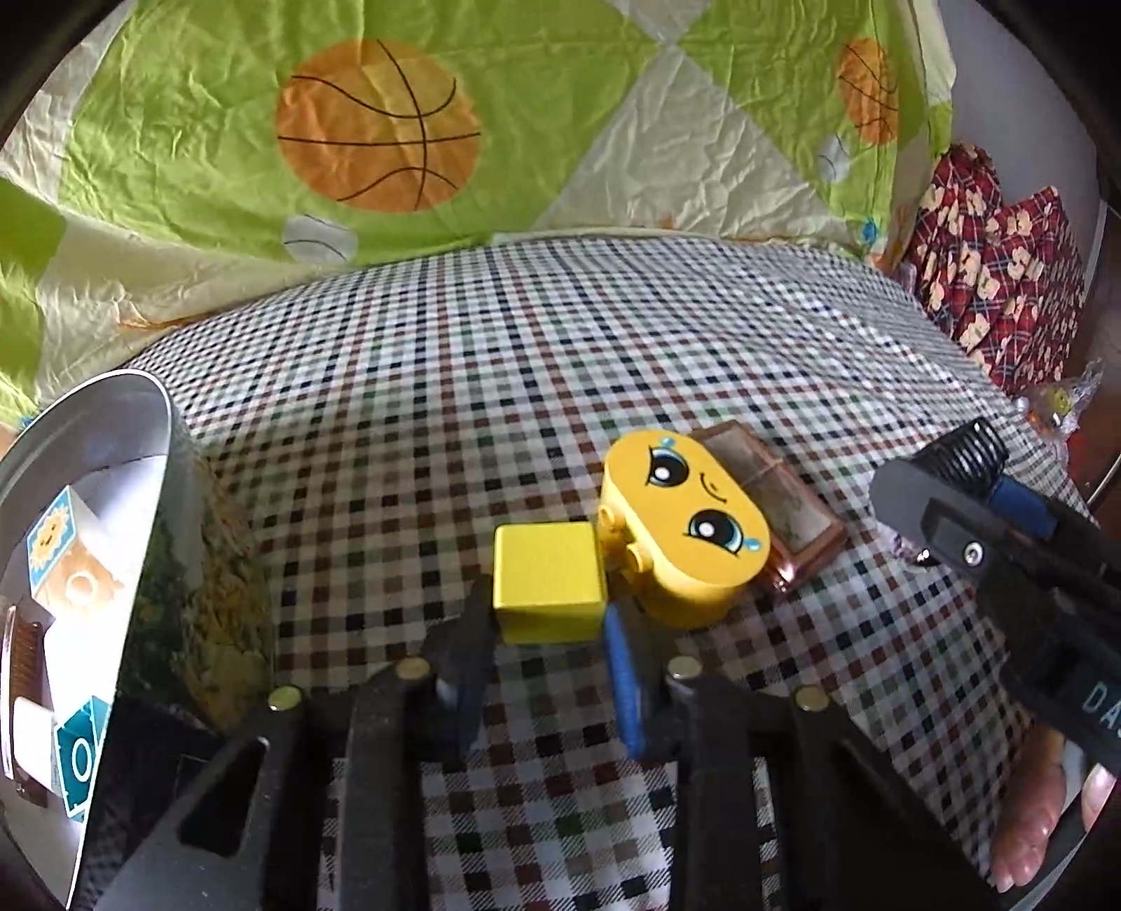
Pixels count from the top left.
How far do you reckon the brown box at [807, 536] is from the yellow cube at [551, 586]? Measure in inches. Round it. 4 inches.
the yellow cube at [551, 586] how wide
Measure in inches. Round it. 1 inch.
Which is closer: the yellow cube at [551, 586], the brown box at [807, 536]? The yellow cube.
